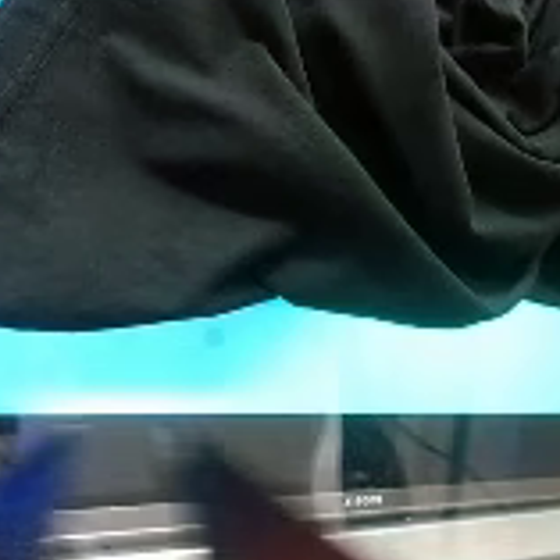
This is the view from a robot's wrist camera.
Compare the spot at pixel x=30, y=518 with the spot at pixel x=508, y=383: which one is closer to the camera? Answer: the spot at pixel x=30, y=518
What distance separates the spot at pixel x=165, y=372 from the camera (inches)? Answer: 11.6 in
What depth would a depth sensor at the camera report for the spot at pixel x=536, y=308 (inches)? Answer: 14.4 in
How far away from the viewer does the spot at pixel x=258, y=472 sit (inches)? Answer: 12.3 in
Work out how far the spot at pixel x=401, y=543 is from the camera's viewpoint. [inches] Answer: 13.6 in
Where along the depth axis is the spot at pixel x=197, y=383, counting from the camera (inches)? Answer: 11.8 in
